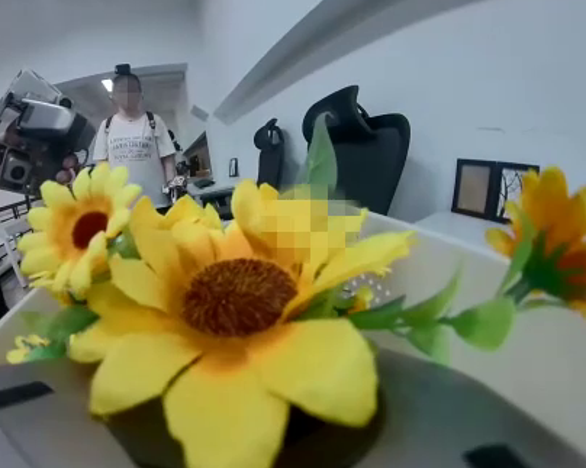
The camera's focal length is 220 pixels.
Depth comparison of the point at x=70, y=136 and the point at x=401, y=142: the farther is the point at x=401, y=142.
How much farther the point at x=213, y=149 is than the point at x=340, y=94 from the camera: 183 cm.
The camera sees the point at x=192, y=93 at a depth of 194 cm.
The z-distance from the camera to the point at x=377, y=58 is 63 cm.
